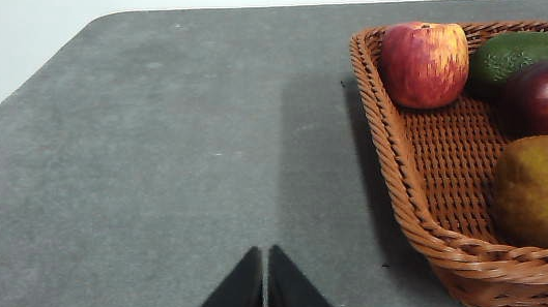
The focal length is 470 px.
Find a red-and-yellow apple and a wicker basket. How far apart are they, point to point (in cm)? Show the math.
Red-and-yellow apple: pixel (425, 61), depth ≈ 36.1 cm
Wicker basket: pixel (438, 154), depth ≈ 34.5 cm
Gap across the image ≈ 7.1 cm
Depth gap = 36.1 - 34.5 = 1.6 cm
Straight-line distance = sqrt(gap across the image^2 + depth gap^2) = sqrt(7.1^2 + 1.6^2) = 7.3 cm
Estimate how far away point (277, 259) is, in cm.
11.3
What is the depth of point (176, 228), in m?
0.305
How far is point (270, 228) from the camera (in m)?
0.302
